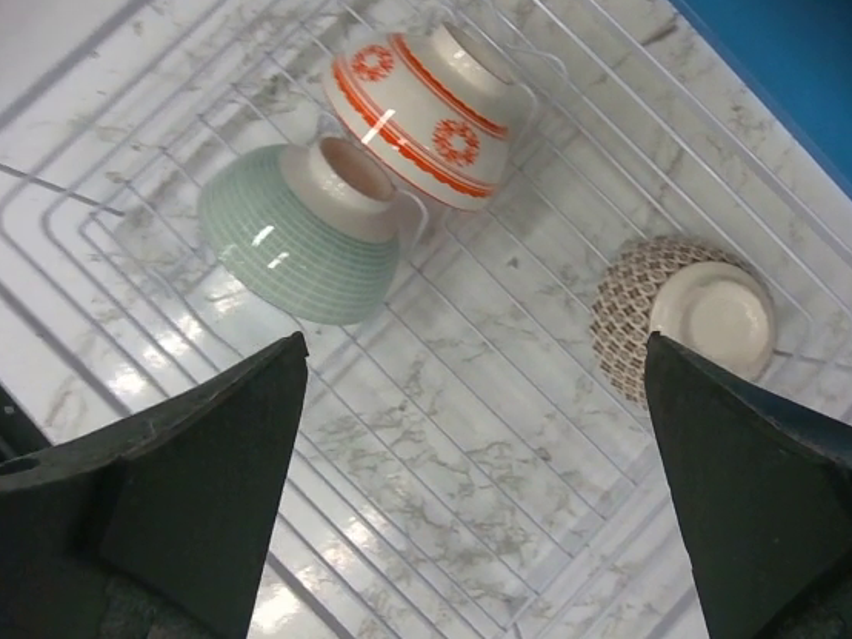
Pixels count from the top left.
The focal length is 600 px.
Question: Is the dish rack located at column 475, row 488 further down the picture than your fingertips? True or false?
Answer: true

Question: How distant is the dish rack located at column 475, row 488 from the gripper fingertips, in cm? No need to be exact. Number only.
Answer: 27

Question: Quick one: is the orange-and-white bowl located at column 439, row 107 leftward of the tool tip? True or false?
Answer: true

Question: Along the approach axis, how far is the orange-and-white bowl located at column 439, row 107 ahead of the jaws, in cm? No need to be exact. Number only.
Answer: 16

